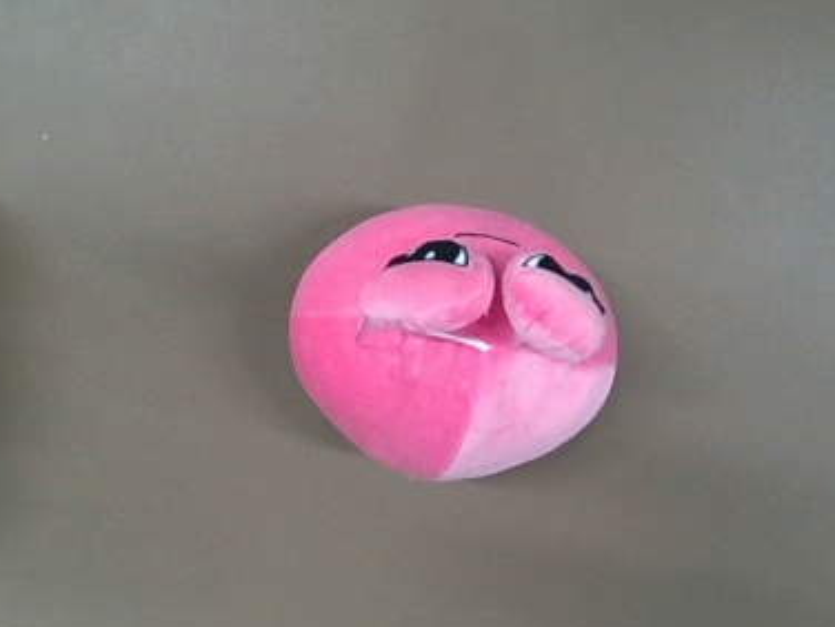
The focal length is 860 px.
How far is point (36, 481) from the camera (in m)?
0.596
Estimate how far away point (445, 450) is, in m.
0.451
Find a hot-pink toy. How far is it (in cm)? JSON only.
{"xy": [451, 336], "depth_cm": 41.8}
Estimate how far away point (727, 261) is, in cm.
55.2
